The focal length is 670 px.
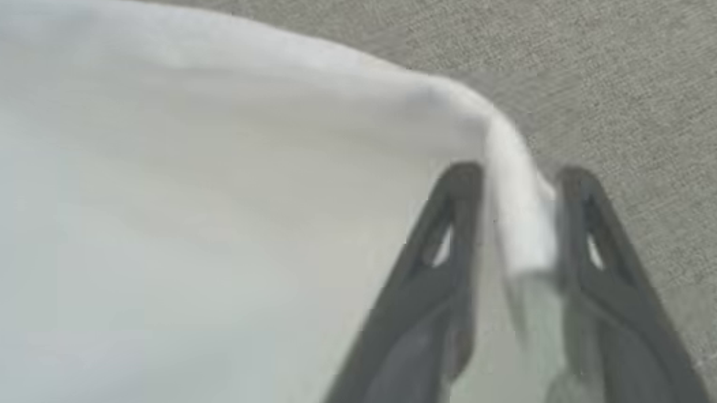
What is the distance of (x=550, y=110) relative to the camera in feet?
0.59

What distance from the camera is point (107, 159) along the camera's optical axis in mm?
186

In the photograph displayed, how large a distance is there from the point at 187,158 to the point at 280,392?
6.2 cm

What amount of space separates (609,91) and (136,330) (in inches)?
5.33

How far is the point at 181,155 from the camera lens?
18.2 cm

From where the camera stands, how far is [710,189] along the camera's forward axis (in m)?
0.17

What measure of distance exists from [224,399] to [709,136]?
0.14m

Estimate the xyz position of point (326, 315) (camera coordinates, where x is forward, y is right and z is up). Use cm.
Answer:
(17.1, -0.7, -2.7)

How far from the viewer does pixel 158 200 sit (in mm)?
183

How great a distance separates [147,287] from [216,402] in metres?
0.03

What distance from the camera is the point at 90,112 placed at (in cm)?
18.7

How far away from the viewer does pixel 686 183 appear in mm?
170

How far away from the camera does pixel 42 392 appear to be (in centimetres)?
17.8

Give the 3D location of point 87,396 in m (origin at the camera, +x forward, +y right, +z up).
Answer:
(0.176, -0.061, -0.044)

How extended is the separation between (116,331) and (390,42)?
10.0 centimetres

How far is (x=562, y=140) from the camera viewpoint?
0.18 meters

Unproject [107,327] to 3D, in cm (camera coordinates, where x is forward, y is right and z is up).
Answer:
(17.9, -5.8, -2.9)
